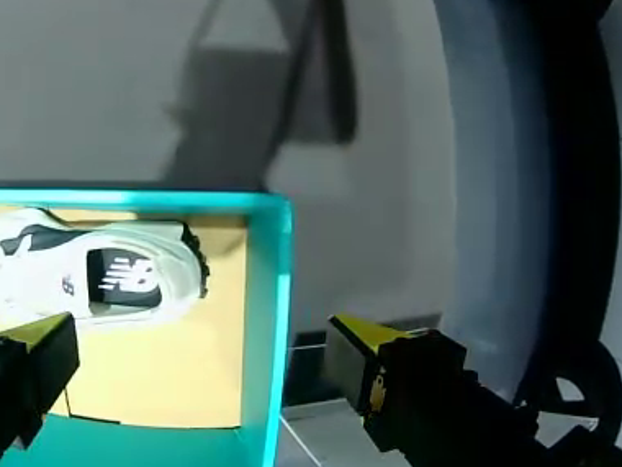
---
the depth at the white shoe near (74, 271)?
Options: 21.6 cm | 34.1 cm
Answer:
21.6 cm
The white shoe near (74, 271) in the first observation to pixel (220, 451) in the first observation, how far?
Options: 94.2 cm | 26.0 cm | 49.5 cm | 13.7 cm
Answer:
26.0 cm
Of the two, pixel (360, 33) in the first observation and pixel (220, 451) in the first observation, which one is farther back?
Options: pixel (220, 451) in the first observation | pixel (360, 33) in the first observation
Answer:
pixel (360, 33) in the first observation
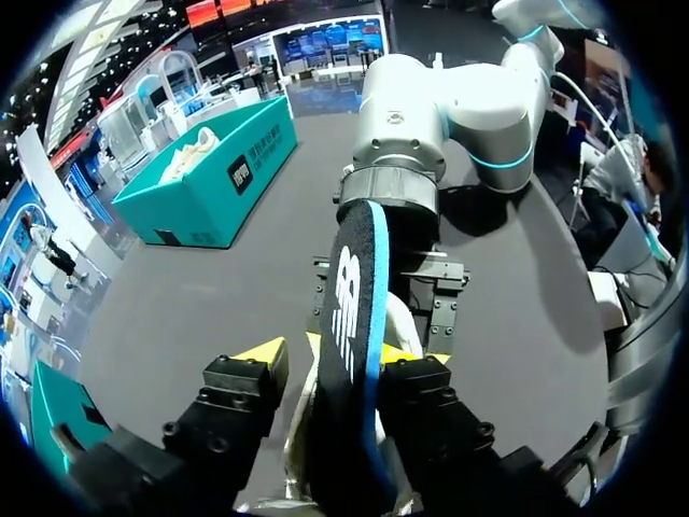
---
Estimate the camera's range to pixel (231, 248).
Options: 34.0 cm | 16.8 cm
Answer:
34.0 cm
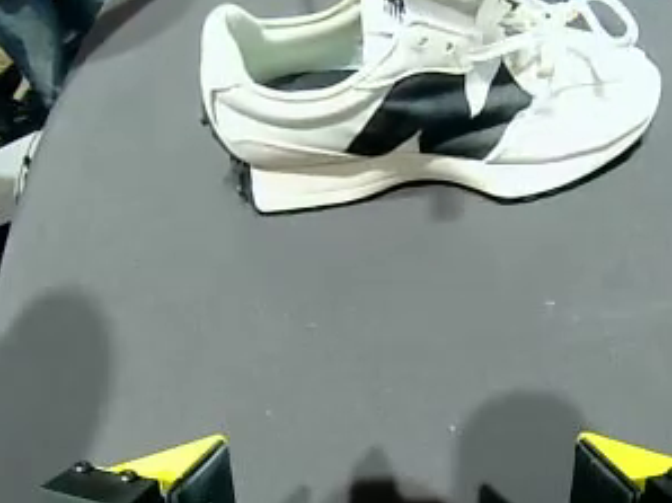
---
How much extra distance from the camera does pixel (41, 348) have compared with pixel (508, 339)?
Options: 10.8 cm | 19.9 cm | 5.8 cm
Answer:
5.8 cm
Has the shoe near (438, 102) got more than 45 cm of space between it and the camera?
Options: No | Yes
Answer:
No
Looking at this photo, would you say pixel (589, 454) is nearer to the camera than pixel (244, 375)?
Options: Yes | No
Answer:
Yes
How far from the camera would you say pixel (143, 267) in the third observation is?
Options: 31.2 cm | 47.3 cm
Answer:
31.2 cm
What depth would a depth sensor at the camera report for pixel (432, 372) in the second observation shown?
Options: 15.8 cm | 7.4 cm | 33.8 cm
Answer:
7.4 cm
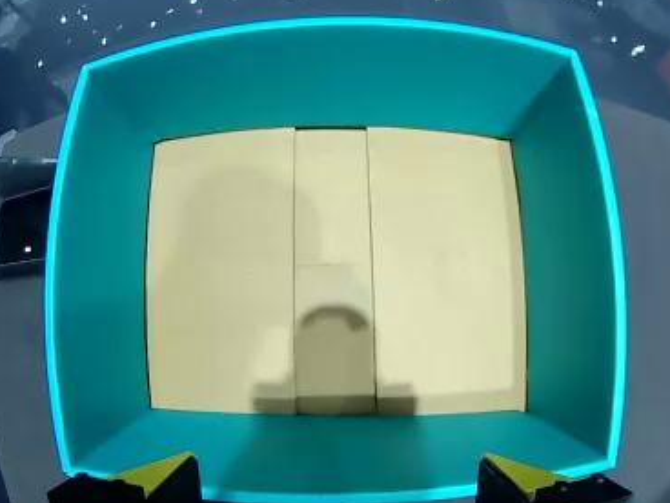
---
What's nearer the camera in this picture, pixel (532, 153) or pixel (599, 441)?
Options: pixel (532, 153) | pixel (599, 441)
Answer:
pixel (599, 441)
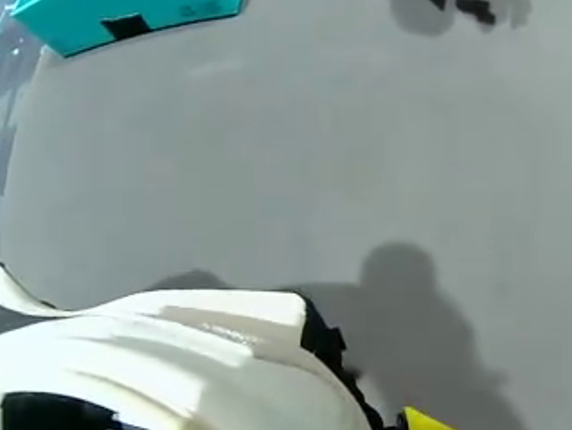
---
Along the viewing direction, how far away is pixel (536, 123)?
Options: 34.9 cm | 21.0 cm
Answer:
34.9 cm
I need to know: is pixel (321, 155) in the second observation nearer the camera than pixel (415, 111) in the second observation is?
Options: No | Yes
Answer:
No
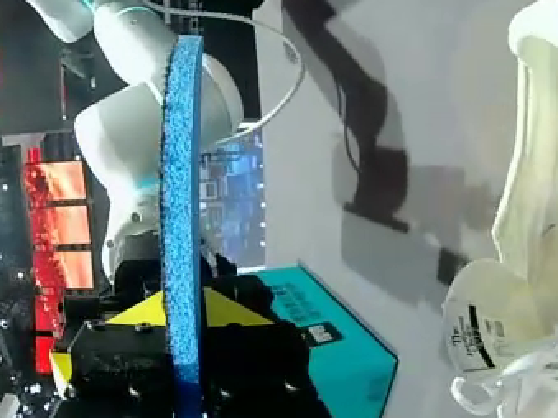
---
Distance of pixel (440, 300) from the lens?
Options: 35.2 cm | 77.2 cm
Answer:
35.2 cm
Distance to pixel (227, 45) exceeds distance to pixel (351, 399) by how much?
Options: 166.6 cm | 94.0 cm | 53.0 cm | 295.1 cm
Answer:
166.6 cm
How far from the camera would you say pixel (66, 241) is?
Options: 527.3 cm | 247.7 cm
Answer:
527.3 cm
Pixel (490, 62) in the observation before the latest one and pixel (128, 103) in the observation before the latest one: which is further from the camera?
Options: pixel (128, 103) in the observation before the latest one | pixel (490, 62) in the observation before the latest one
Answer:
pixel (128, 103) in the observation before the latest one
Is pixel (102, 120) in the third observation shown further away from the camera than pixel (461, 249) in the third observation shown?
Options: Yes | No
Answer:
Yes
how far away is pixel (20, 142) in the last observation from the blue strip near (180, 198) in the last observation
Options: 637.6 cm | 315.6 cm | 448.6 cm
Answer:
637.6 cm
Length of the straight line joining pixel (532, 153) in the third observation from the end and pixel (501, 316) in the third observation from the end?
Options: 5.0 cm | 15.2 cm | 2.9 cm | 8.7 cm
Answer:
15.2 cm
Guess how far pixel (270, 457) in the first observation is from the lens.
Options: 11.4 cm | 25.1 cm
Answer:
25.1 cm
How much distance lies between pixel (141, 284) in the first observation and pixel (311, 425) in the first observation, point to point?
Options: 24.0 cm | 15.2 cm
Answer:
24.0 cm
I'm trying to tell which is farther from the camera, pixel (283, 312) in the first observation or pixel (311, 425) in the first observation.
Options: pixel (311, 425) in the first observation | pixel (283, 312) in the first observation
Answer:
pixel (311, 425) in the first observation
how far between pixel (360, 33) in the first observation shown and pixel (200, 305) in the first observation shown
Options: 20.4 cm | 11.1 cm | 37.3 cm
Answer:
37.3 cm
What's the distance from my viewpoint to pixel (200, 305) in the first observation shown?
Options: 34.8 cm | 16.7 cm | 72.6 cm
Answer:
34.8 cm
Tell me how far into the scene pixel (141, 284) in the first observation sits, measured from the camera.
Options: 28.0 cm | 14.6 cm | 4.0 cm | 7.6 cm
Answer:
28.0 cm
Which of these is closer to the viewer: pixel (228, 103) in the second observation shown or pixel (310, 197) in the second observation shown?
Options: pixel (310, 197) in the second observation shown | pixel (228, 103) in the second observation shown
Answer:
pixel (310, 197) in the second observation shown
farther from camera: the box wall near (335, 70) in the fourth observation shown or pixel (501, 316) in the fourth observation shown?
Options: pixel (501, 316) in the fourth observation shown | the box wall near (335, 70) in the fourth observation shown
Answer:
pixel (501, 316) in the fourth observation shown
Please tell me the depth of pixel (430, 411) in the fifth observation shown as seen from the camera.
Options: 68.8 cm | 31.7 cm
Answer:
31.7 cm
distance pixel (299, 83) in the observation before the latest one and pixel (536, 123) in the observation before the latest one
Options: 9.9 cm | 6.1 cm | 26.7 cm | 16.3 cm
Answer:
26.7 cm
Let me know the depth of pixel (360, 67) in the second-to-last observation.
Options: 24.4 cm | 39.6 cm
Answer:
39.6 cm
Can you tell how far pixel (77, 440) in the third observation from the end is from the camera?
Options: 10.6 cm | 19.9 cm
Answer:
19.9 cm
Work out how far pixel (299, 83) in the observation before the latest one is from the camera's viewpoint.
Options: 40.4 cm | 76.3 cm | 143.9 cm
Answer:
40.4 cm
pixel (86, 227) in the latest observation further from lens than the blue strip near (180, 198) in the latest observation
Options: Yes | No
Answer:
Yes
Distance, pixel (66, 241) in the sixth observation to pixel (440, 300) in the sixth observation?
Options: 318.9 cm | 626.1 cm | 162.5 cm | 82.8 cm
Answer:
626.1 cm
